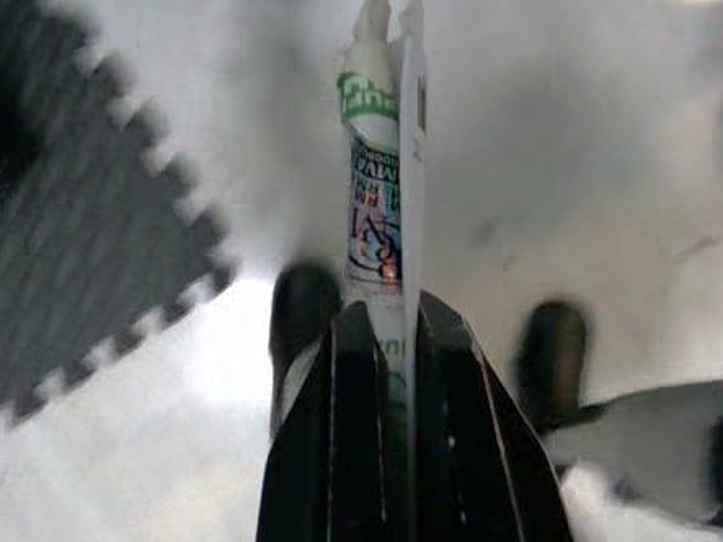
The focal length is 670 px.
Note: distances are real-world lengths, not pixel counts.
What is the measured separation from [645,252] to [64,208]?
570mm

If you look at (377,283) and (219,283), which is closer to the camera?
(377,283)

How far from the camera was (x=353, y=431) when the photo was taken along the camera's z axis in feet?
0.253

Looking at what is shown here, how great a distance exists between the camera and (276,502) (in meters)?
0.072

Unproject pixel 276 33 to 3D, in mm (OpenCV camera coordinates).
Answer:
(-78, -219, 601)

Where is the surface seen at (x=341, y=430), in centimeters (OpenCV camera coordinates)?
(-0.2, 1.8, 7.7)

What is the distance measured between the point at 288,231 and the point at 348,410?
54.7cm

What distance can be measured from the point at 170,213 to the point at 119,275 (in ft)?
0.243

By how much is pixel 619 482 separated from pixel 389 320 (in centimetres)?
46.1

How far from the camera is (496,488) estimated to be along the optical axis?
7.2 cm

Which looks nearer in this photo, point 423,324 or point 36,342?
point 423,324

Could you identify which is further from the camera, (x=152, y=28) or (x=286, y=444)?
(x=152, y=28)

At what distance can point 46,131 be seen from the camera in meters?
0.596

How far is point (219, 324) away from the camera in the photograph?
0.632 meters

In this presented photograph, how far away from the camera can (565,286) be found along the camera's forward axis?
680 millimetres

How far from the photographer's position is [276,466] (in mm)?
76

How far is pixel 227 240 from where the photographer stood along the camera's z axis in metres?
0.623

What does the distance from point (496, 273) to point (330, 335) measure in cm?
58.0

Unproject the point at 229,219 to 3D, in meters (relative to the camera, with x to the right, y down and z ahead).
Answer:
(-0.123, -0.049, 0.620)

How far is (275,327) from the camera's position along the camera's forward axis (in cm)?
64.0

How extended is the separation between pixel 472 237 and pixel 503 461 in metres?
0.589
